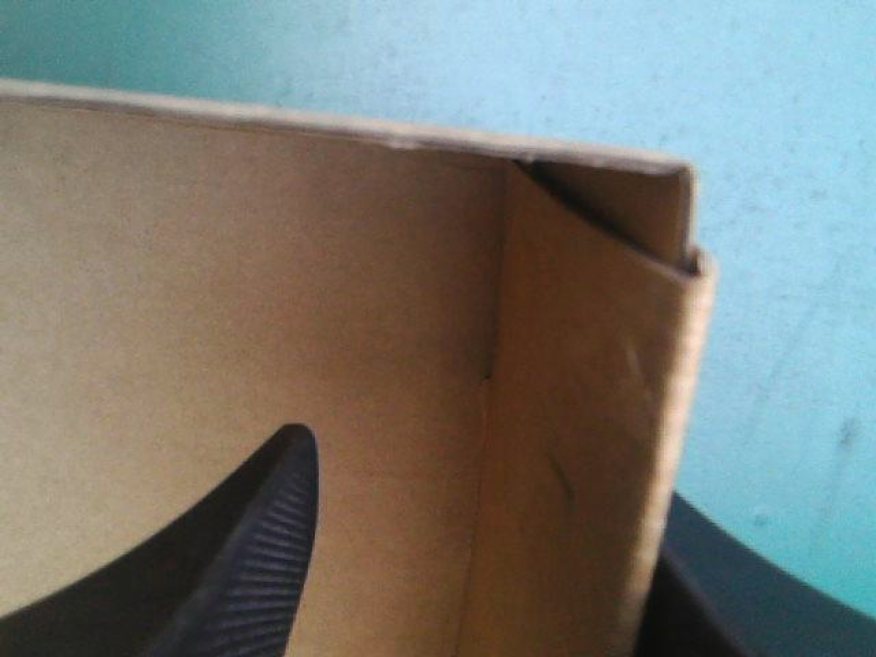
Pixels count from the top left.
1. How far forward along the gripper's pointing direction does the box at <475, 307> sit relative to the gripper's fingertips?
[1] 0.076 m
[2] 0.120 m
1
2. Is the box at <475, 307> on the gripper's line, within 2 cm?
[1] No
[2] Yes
2
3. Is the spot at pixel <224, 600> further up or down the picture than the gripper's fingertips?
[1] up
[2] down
2
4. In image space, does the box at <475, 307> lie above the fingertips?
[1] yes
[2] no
1
